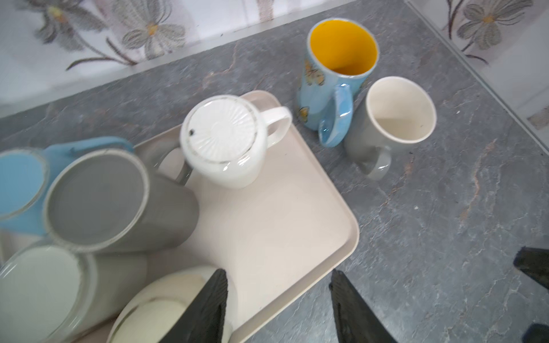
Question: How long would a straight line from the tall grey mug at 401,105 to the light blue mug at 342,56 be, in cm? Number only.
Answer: 9.8

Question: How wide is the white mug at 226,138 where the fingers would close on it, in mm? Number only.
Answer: 92

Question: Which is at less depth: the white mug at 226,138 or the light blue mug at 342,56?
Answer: white mug

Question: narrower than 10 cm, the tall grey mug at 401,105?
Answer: yes

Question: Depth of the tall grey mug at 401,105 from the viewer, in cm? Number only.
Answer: 24.5

